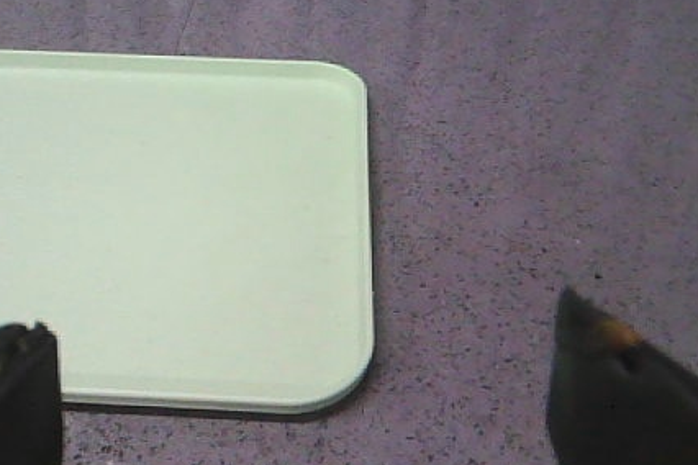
Hey, is the hand aimed at the light green tray seen at x=163, y=207 to within about 50 mm? Return JSON.
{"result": false}
How far forward, along the gripper's axis, is the light green tray seen at x=163, y=207 from the tips of the jaws, in millimeters? Return JSON.
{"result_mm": 282}
